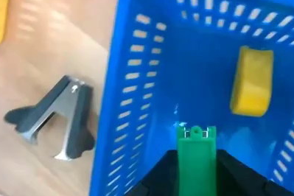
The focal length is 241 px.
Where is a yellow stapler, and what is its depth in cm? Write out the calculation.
Pixel: (251, 81)
Opposite edges: (248, 115), (259, 50)
Span in pixels = √((259 - 248)² + (115 - 50)²) = 66 px
Physical span ≈ 3.6 cm
Distance = focal length · physical span / span in pixels = 241 · 3.6 / 66 = 13.1 cm
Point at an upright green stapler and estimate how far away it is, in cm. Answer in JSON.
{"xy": [197, 168], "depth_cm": 9.6}
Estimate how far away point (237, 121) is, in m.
0.160
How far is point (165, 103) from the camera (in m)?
0.163
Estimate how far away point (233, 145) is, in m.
0.165
